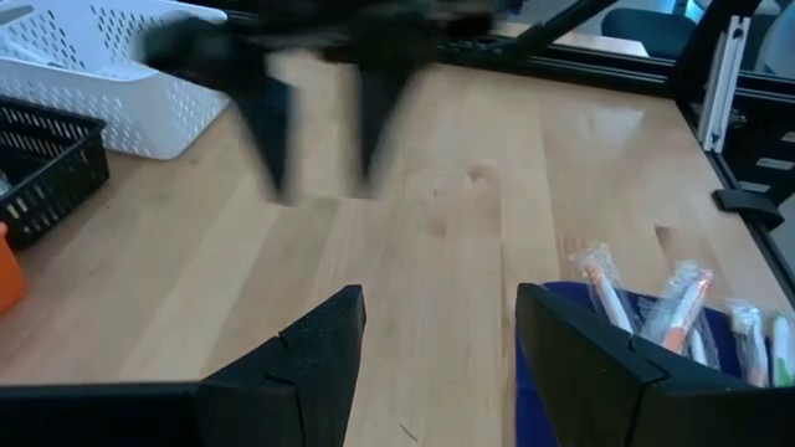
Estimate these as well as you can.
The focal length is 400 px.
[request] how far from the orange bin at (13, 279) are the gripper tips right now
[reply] About 29.5 cm from the orange bin at (13, 279).
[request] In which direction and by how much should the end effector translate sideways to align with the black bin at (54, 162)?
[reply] Roughly 25.5 cm left for the black bin at (54, 162).
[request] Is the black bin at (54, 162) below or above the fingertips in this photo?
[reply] In the photo, the black bin at (54, 162) is above the fingertips.
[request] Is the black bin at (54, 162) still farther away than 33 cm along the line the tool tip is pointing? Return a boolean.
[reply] False
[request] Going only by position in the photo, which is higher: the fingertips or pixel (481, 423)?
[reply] In the photo, the fingertips appear higher than pixel (481, 423).
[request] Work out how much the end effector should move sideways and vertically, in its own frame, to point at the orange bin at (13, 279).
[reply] Aligning the claw with the orange bin at (13, 279) in the end effector's frame takes 25.8 cm left and 6.3 cm down.
